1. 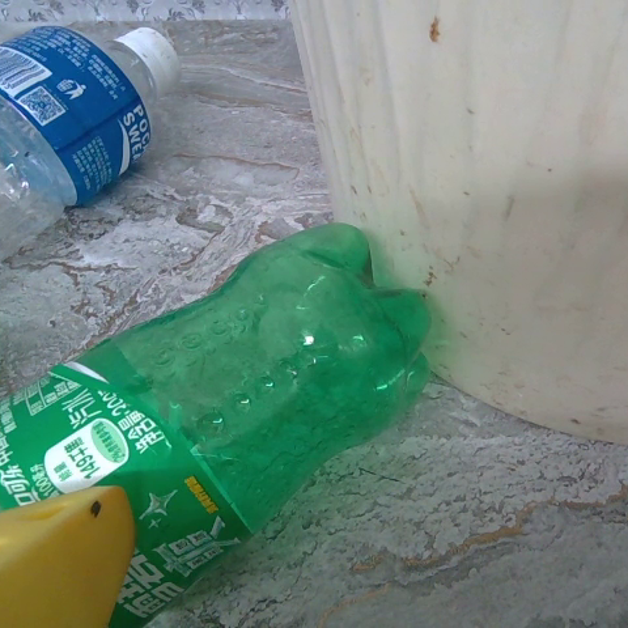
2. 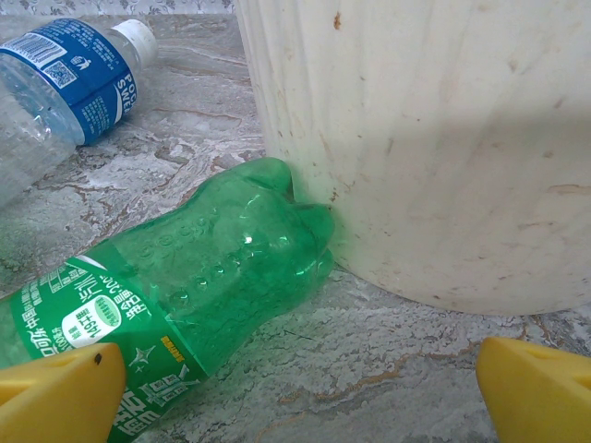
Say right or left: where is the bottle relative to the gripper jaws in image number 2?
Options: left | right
left
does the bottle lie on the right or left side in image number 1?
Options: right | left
left
